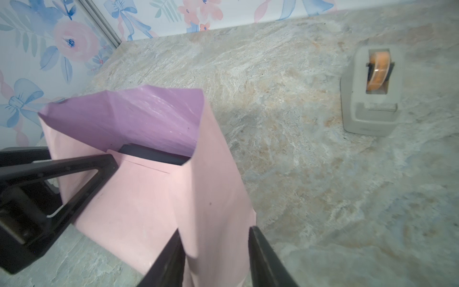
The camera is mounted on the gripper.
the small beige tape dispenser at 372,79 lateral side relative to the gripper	right
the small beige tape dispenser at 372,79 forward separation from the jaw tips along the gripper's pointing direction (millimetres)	164
